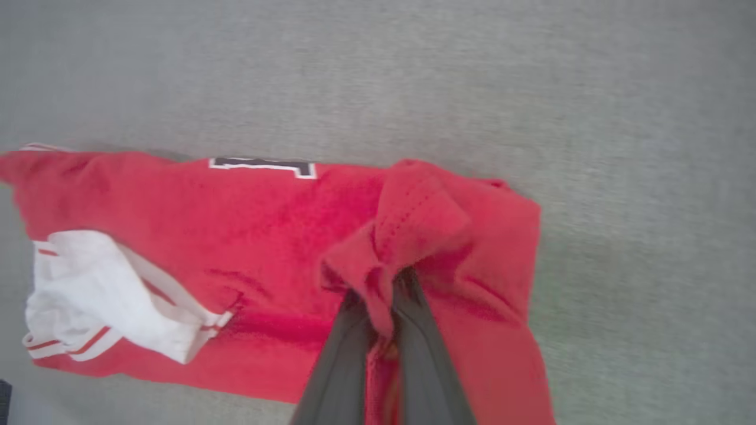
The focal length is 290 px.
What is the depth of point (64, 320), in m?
0.180
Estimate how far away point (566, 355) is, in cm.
14.1
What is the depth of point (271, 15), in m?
0.212
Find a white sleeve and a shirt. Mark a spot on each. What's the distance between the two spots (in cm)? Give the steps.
White sleeve: pixel (100, 295), depth ≈ 15.6 cm
Shirt: pixel (266, 213), depth ≈ 16.3 cm
Offset across the image ≈ 10.3 cm
Depth offset = 16.3 - 15.6 = 0.7 cm
Straight-line distance = sqrt(offset across the image^2 + depth offset^2) = sqrt(10.3^2 + 0.7^2) = 10.3 cm
